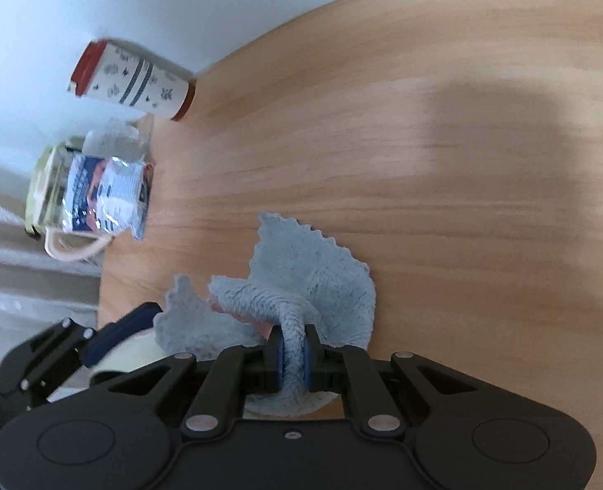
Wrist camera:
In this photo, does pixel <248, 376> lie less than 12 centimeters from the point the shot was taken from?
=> yes
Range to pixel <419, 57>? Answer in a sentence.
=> Seen from the camera, pixel <419, 57> lies at a depth of 17.8 centimeters.
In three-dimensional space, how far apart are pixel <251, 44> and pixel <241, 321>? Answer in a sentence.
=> distance from pixel <251, 44> to pixel <241, 321> is roughly 34.4 centimeters
